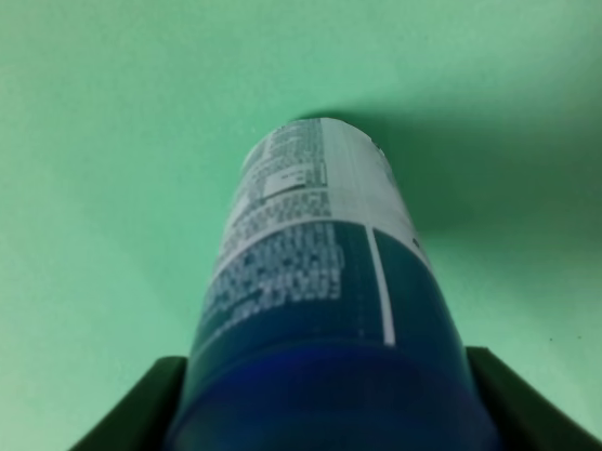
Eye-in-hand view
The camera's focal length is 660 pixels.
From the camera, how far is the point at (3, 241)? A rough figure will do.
Roughly 243 mm.
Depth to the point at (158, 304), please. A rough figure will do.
Roughly 250 mm.
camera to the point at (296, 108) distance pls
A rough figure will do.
Roughly 225 mm.
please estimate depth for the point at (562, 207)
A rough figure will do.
Roughly 234 mm.
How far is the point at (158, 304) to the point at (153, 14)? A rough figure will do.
Roughly 105 mm.
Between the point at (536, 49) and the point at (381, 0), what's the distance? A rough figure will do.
Roughly 53 mm.
